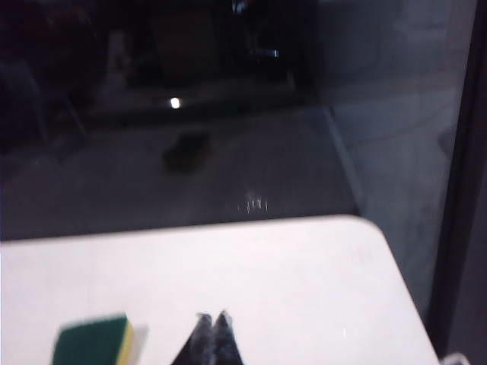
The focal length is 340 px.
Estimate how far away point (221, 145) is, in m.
0.456
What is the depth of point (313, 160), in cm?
46.1
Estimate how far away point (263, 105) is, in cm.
42.6
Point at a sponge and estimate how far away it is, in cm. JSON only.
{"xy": [102, 342], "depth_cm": 33.2}
